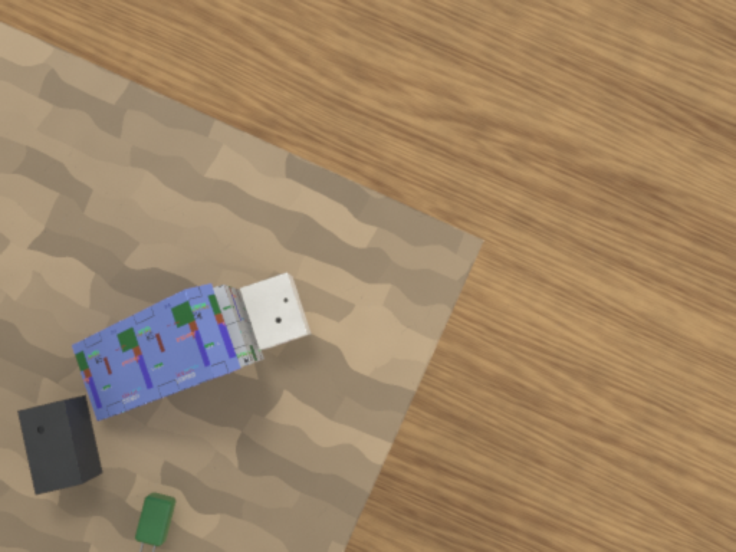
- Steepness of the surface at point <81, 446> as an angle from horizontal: 89°
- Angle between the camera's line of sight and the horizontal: 86°
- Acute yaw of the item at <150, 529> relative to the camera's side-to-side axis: 76°
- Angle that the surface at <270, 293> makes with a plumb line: 90°
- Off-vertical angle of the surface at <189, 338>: 51°
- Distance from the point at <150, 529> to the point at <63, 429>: 13.6 centimetres
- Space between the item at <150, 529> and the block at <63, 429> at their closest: 5.4 centimetres
